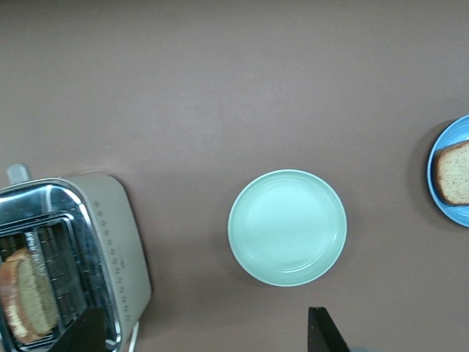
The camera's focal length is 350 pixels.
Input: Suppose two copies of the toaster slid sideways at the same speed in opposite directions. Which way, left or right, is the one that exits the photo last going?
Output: Right.
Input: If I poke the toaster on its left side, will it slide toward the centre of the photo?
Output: Yes.
